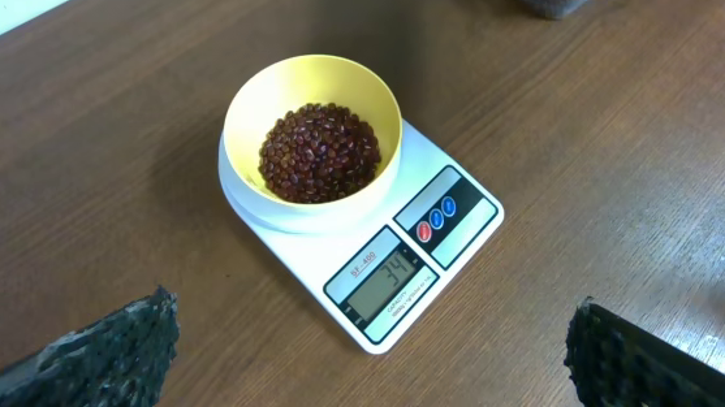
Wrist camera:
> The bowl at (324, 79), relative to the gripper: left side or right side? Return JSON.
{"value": "left"}
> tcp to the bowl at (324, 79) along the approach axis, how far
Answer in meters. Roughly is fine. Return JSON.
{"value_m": 0.25}
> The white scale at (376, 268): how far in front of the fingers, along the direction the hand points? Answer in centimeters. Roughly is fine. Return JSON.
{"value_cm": 18}
